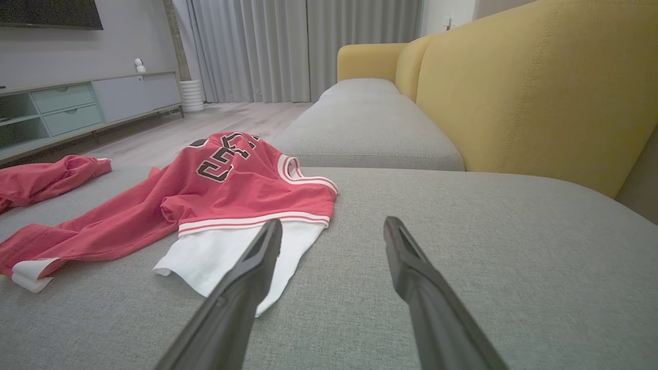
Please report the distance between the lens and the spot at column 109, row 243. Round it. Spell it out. Twenty-five centimetres.
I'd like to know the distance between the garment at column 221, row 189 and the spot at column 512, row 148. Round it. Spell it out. Fifty-nine centimetres.
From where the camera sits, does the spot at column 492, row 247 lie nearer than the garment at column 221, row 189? Yes.
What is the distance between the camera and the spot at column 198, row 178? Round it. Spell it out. Thirty-two centimetres.
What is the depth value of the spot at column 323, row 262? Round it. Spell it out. Twenty-four centimetres.
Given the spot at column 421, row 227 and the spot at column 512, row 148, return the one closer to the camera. The spot at column 421, row 227.
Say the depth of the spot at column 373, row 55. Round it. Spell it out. Two hundred fifty-five centimetres.
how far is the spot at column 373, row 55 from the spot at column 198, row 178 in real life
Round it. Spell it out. Two hundred seventy-five centimetres.
